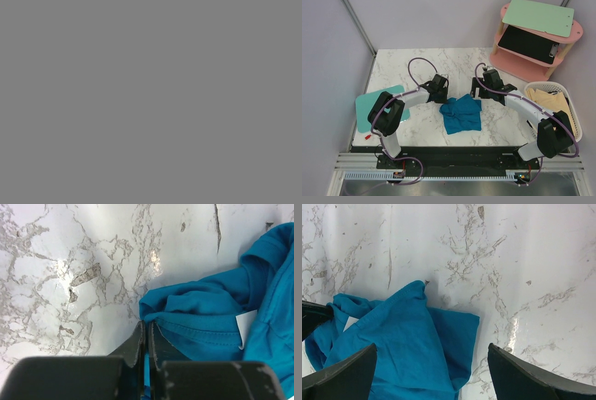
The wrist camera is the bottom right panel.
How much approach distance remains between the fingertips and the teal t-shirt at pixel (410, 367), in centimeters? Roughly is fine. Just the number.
2

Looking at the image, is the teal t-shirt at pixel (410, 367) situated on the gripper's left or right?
left

